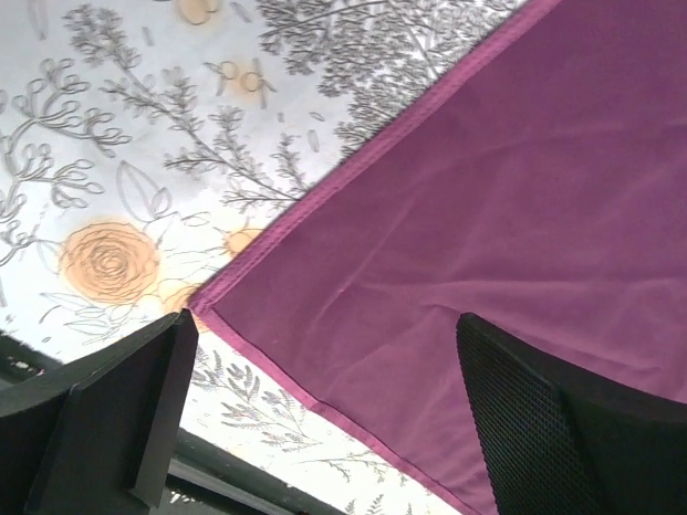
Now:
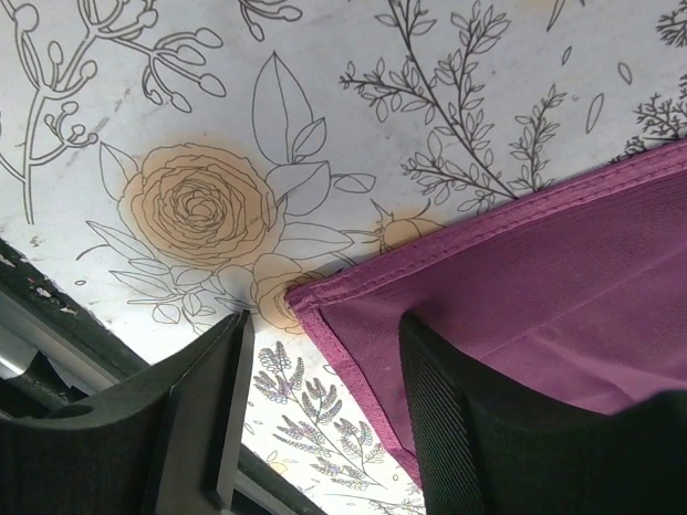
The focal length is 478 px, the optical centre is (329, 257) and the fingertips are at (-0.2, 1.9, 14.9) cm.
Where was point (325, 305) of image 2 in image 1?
[215, 302]
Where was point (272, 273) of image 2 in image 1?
[171, 293]
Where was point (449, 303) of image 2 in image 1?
[292, 277]
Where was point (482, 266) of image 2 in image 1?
[300, 246]
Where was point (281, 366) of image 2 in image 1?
[204, 361]
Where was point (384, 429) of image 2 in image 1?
[298, 390]
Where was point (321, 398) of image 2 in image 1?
[242, 378]
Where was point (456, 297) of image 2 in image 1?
[294, 272]
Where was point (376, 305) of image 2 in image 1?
[248, 293]
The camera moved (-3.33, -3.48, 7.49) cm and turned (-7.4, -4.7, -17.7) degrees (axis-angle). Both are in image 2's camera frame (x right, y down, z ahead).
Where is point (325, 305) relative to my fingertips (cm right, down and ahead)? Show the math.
In image 1: (215, 302)
Lens distortion: small
With the camera's turn undone = (215, 302) rotated by (7.4, 4.7, 17.7) degrees = (256, 211)
Shift in y = 211 - 305 = -94 px
Pixels from centre = 211 - 257 = -46 px
Depth = (focal length · move down - pixels from centre · move ahead) / shift = (478 · (-3.48) - (-46) · 7.49) / (-94) = (-1663.44 - (-344.54)) / (-94) = -1318.9 / (-94) = 14.0 cm
Right of the camera = (x - centre x) · depth / focal length = (325 - 329) · 14.0 / 478 = -0.1 cm
Down from the camera = (y - centre y) · depth / focal length = (305 - 257) · 14.0 / 478 = 1.4 cm
Offset = (right, down, depth) - fingertips = (-0.1, 1.4, 14.0) - (-0.2, 1.9, 14.9) = (0.1, -0.5, -0.9) cm
Between the fingers? yes
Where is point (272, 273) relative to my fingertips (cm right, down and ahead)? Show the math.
In image 1: (171, 293)
Lens distortion: small
With the camera's turn undone = (171, 293) rotated by (7.4, 4.7, 17.7) degrees = (218, 189)
Shift in y = 189 - 273 = -84 px
Pixels from centre = 189 - 257 = -68 px
Depth = (focal length · move down - pixels from centre · move ahead) / shift = (478 · (-3.48) - (-68) · 7.49) / (-84) = (-1663.44 - (-509.32)) / (-84) = -1154.12 / (-84) = 13.7 cm
Right of the camera = (x - centre x) · depth / focal length = (272 - 329) · 13.7 / 478 = -1.6 cm
Down from the camera = (y - centre y) · depth / focal length = (273 - 257) · 13.7 / 478 = 0.5 cm
Offset = (right, down, depth) - fingertips = (-1.6, 0.5, 13.7) - (-0.2, 1.9, 14.9) = (-1.4, -1.4, -1.2) cm
Between the fingers? no
